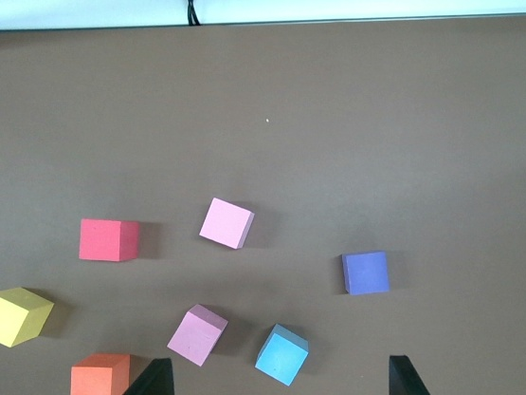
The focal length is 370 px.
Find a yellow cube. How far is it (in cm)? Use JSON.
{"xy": [24, 310], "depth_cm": 53.6}
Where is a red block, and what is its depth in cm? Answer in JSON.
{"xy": [106, 239], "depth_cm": 54.0}
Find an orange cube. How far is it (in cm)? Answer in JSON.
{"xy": [101, 375], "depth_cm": 54.1}
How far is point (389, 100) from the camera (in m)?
0.614
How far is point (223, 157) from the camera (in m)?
0.607
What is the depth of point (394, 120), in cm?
61.4
